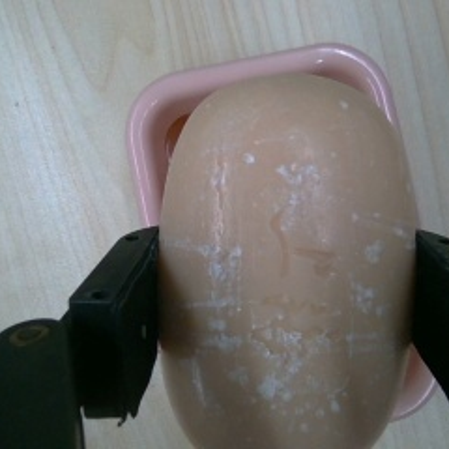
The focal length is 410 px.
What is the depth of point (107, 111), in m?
0.16
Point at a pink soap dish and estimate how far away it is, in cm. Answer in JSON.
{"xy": [165, 105], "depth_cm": 12.5}
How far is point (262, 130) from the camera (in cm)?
7.5
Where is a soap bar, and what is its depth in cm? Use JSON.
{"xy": [285, 259], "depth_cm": 7.2}
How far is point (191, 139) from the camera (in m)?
0.08
